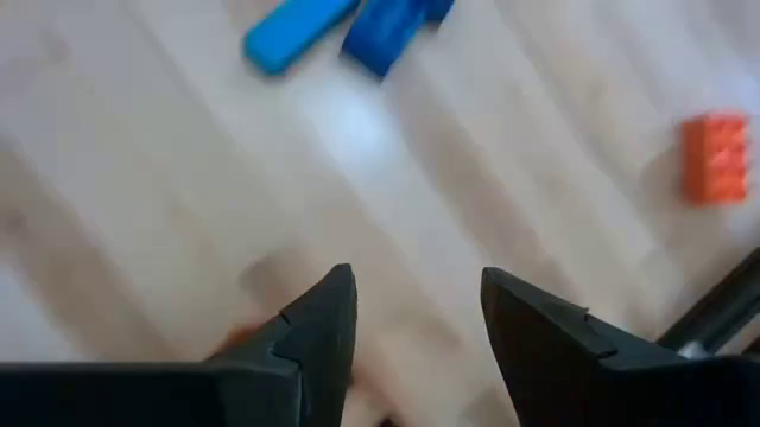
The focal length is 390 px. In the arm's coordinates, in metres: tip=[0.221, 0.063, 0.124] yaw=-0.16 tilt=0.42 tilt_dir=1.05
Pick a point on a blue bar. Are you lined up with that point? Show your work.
Blue bar: at (297, 33)
Where the gripper would land: (369, 252)
Error right in the picture ≈ -0.045 m
Error up in the picture ≈ 0.126 m
Picture right, in the arm's axes = (cos(yaw), sin(yaw)) = (cos(-0.16), sin(-0.16)) = (0.987, -0.159)
Picture up, in the arm's axes = (-sin(yaw), cos(yaw)) = (0.159, 0.987)
Move = error right × picture right + error up × picture up = -0.045 × (0.987, -0.159) + 0.126 × (0.159, 0.987) = (-0.024, 0.132) m
Goal = tip + move = (0.221, 0.063) + (-0.024, 0.132) = (0.197, 0.195) m
Length of the move = √((-0.024)² + 0.132²) = 0.134 m
Lined up (within 0.02 m)? 0.134 ≥ 0.02, so no
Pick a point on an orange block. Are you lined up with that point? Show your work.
Orange block: at (716, 157)
Where the gripper would land: (369, 252)
Error right in the picture ≈ 0.240 m
Error up in the picture ≈ 0.064 m
Picture right, in the arm's axes = (cos(yaw), sin(yaw)) = (cos(-0.16), sin(-0.16)) = (0.987, -0.159)
Picture up, in the arm's axes = (-sin(yaw), cos(yaw)) = (0.159, 0.987)
Move = error right × picture right + error up × picture up = 0.240 × (0.987, -0.159) + 0.064 × (0.159, 0.987) = (0.247, 0.025) m
Goal = tip + move = (0.221, 0.063) + (0.247, 0.025) = (0.468, 0.088) m
Length of the move = √(0.247² + 0.025²) = 0.248 m
Lined up (within 0.02 m)? 0.248 ≥ 0.02, so no
